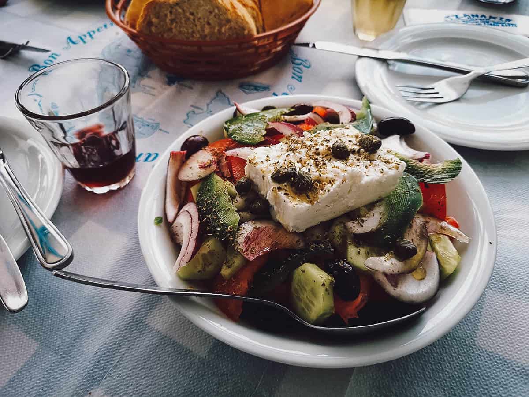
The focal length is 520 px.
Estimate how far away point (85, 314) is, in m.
0.295
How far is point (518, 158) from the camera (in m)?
0.378
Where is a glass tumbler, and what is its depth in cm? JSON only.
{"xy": [84, 119], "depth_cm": 33.7}
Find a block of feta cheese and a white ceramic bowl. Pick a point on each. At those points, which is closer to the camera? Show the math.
Block of feta cheese: pixel (323, 175), depth ≈ 28.9 cm
White ceramic bowl: pixel (323, 346), depth ≈ 24.4 cm
Comparison: 24.4 < 28.9
Answer: white ceramic bowl
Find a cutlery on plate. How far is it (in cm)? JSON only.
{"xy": [227, 296], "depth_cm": 25.7}
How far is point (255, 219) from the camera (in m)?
0.295
